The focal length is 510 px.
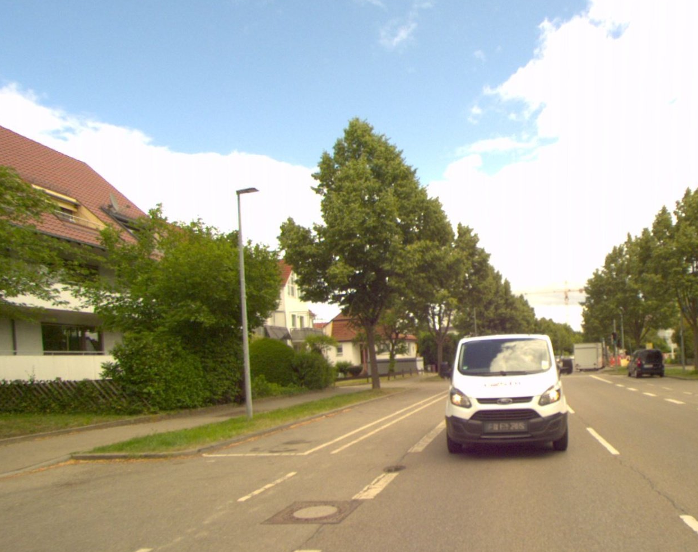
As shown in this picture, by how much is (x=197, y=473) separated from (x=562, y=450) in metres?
6.10

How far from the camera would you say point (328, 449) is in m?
9.94

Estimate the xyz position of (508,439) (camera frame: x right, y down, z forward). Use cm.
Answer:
(251, 256, 752)

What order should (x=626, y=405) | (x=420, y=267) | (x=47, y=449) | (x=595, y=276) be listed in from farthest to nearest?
(x=595, y=276) → (x=420, y=267) → (x=626, y=405) → (x=47, y=449)

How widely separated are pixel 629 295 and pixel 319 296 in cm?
2689

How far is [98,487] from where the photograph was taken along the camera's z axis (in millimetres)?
8182

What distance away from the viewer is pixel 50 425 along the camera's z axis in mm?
14120

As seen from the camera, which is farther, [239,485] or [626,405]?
[626,405]

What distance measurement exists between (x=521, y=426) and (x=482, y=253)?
33211 mm

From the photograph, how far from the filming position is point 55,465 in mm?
9938

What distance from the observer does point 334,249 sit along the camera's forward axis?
23.8 m

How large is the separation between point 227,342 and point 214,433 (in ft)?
20.9

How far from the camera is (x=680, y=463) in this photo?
6.42 m

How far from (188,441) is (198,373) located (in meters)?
6.04

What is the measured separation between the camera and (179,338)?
54.6ft

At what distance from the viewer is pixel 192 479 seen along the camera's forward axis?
8.11 m

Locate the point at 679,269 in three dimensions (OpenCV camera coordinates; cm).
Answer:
(1658, -60, 2316)

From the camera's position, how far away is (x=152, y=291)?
16878 mm

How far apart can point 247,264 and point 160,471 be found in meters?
7.85

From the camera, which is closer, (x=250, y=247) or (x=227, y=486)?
(x=227, y=486)

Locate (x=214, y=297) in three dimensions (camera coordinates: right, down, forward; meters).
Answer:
(-3.61, 0.72, 16.06)

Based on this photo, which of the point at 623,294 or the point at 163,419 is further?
the point at 623,294

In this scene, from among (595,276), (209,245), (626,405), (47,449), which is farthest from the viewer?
(595,276)
